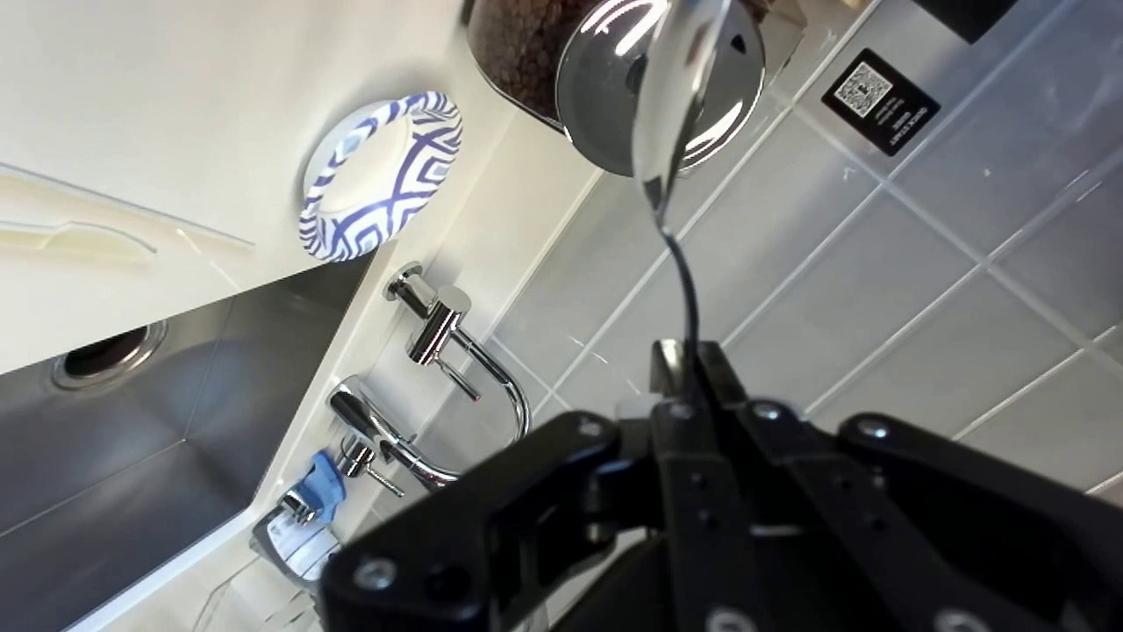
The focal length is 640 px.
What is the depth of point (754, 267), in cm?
61.4
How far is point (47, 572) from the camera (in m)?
0.790
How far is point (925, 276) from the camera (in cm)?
55.3
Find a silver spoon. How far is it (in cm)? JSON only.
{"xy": [664, 132], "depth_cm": 14.6}
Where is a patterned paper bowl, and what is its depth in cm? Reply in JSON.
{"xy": [382, 181], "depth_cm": 52.1}
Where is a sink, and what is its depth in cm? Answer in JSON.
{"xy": [220, 395], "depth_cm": 92.1}
